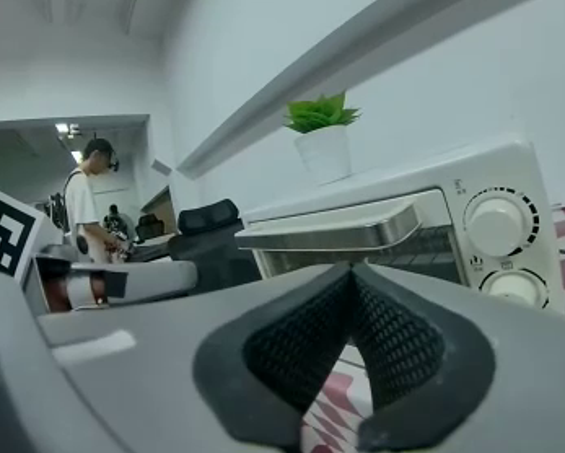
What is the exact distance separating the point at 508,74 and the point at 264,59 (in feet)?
3.105

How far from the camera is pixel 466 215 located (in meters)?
0.146

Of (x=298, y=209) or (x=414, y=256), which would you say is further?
(x=298, y=209)

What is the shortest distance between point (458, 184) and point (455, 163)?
16mm

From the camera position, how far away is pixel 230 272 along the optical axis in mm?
1388

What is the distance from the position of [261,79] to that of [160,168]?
199.7cm

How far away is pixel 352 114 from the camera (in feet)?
1.375

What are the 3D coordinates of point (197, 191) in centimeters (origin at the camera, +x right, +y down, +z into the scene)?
(-83.9, -31.4, 248.0)

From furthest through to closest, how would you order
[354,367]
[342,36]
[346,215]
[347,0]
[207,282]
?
[207,282] → [342,36] → [347,0] → [354,367] → [346,215]

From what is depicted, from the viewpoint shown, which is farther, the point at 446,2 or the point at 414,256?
the point at 446,2

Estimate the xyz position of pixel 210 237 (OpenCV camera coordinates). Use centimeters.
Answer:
(-40.5, 6.7, 147.1)

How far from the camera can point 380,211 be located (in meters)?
0.197

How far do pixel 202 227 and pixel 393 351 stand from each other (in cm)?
149.8

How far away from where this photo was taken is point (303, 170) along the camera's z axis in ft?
3.730

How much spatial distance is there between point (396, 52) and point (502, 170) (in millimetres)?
739

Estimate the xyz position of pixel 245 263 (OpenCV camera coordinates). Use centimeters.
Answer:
(-20.2, 19.9, 141.3)

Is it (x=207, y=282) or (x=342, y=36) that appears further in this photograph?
(x=207, y=282)

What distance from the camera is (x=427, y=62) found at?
1.737ft

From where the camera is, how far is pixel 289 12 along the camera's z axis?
72.9 centimetres

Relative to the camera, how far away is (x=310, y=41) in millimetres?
696

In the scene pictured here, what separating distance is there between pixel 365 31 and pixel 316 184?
2.022 feet

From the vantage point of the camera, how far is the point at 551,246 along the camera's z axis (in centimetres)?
10.6

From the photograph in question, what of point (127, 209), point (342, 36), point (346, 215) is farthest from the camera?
point (127, 209)
